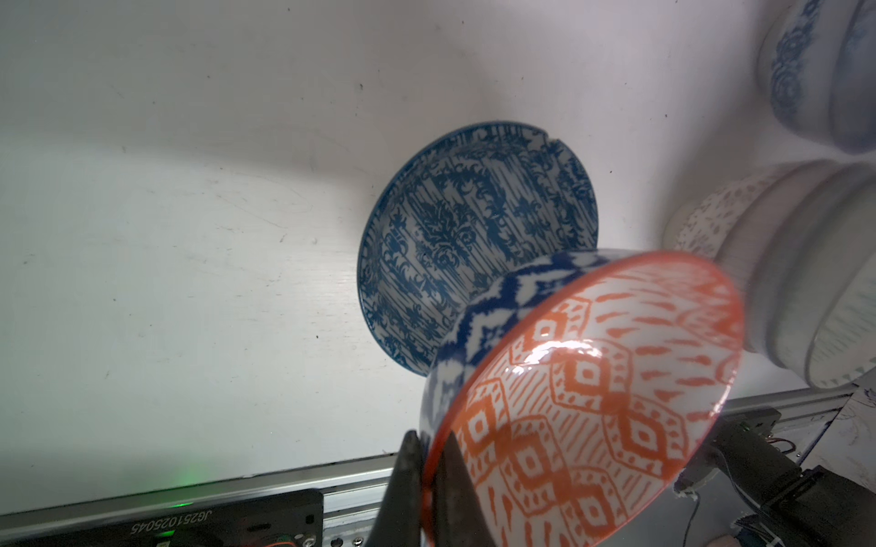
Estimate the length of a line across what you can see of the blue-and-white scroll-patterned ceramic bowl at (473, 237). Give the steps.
True span: about 10.8 cm
Edges: (361, 309), (571, 150)
Span in pixels = sqrt((571 - 361)^2 + (309 - 150)^2) = 263 px
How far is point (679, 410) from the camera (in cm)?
12.1
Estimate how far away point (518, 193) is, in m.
0.169
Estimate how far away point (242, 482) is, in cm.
21.9
